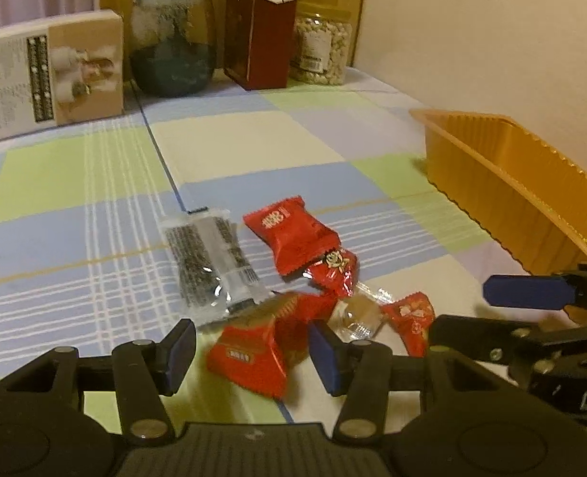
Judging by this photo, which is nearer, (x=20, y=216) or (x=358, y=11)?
(x=20, y=216)

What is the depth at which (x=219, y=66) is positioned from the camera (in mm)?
569

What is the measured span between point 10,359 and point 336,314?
0.189 m

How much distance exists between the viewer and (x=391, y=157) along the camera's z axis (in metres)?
0.385

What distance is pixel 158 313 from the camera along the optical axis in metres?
0.191

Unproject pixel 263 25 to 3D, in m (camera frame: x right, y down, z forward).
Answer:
(-0.034, -0.297, 0.436)

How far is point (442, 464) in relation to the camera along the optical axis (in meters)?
0.049

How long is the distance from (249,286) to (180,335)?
2.98 inches

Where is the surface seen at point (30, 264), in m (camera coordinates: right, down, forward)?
(-0.177, 0.017, 0.195)

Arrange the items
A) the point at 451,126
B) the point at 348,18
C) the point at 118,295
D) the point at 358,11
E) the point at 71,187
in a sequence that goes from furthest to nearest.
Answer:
the point at 358,11 → the point at 348,18 → the point at 451,126 → the point at 71,187 → the point at 118,295

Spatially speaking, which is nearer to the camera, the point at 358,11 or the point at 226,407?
the point at 226,407

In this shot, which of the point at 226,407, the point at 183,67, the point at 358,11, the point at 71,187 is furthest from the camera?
the point at 358,11

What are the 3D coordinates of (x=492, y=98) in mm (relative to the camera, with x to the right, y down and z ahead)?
(316, -215, 465)

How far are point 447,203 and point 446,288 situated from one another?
12.0cm

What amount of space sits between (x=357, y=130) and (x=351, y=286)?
274 millimetres

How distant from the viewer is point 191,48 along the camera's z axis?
0.414 m

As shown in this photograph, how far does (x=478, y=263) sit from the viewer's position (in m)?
0.264

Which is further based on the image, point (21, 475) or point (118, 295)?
point (118, 295)

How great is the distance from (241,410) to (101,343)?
0.084 meters

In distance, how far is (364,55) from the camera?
2.228ft

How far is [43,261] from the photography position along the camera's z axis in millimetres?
201

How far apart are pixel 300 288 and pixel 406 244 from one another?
0.100 m

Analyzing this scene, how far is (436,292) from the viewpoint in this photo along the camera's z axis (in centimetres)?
23.3
